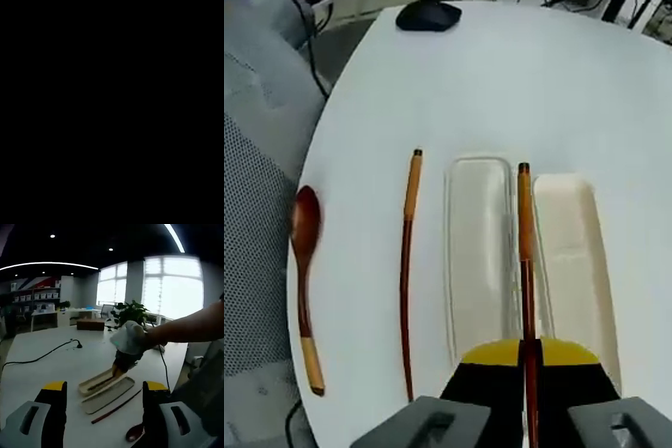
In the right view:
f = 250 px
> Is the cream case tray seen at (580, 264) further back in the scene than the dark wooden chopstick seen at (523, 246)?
Yes.
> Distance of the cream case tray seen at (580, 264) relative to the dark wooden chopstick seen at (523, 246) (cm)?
Around 9 cm.
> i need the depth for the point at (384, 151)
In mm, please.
Around 233 mm.
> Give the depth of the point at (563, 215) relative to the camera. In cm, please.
Around 19 cm.
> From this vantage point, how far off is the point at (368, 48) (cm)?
Around 29 cm.
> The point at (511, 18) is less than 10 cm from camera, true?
No.
